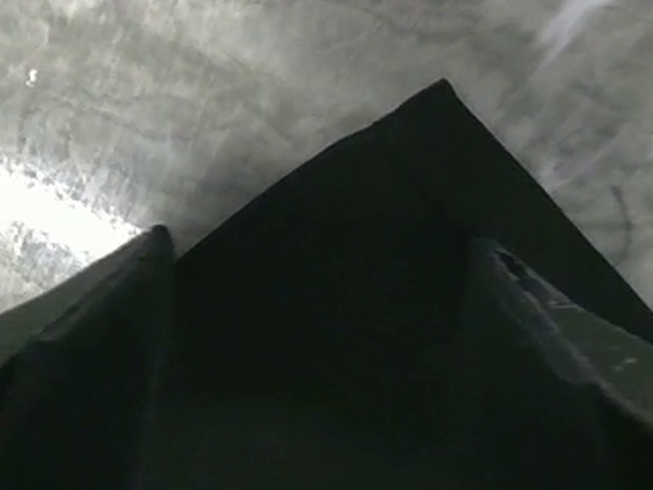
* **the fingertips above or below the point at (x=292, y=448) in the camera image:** above
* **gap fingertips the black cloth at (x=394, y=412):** 0.04 meters
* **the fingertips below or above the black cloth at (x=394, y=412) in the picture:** above
